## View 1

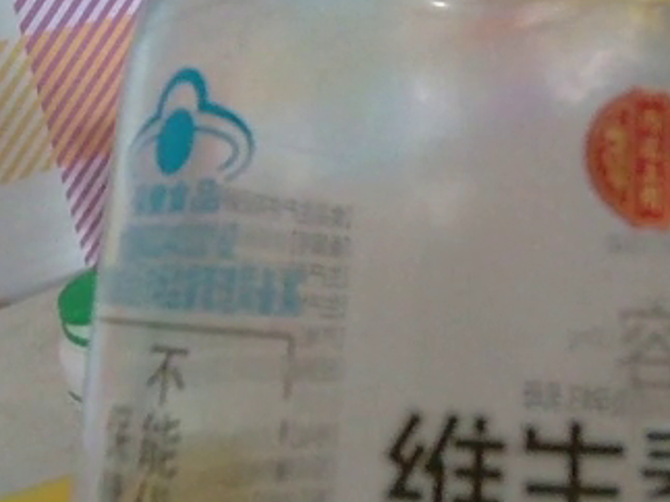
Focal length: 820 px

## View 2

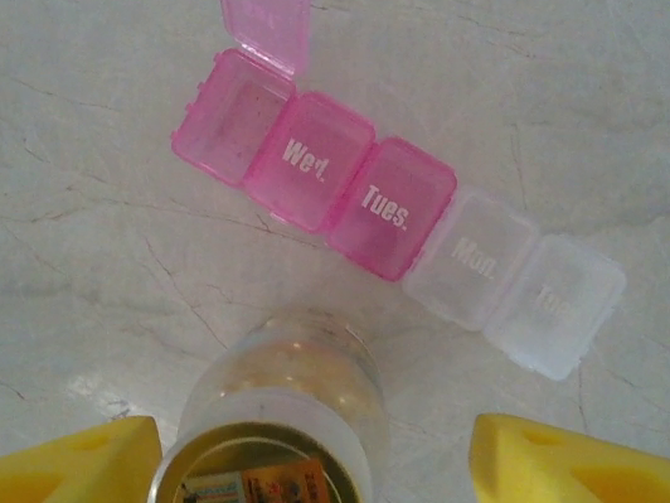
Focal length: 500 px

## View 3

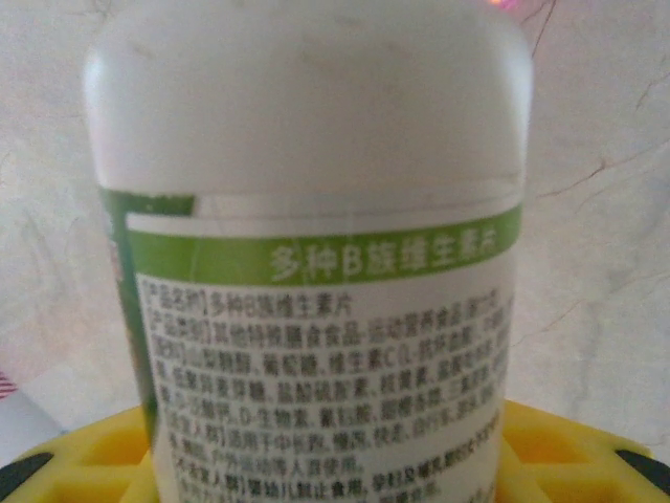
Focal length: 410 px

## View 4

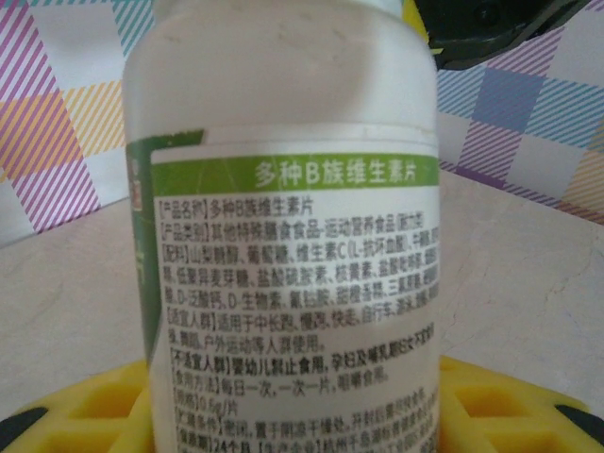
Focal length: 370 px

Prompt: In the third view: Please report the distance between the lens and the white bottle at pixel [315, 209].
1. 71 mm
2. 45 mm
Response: 2

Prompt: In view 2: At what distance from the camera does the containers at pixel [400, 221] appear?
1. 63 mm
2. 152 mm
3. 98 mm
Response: 2

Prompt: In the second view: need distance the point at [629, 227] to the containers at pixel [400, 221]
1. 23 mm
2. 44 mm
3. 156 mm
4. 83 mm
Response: 4

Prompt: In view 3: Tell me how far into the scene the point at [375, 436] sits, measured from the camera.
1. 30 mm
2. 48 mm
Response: 2

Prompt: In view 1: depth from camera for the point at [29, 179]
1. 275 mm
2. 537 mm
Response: 2

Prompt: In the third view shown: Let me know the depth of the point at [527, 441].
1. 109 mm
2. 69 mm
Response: 2

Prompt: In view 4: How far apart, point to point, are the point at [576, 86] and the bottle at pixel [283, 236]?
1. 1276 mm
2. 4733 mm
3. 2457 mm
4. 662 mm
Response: 4

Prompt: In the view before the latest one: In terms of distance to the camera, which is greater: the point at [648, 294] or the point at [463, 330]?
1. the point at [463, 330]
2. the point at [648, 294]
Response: 2

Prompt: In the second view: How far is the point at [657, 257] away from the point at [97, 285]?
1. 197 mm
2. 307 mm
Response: 1

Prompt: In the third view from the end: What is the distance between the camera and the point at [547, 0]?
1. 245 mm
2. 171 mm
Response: 2

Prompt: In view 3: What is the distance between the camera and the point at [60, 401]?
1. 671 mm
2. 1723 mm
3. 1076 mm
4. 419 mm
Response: 4

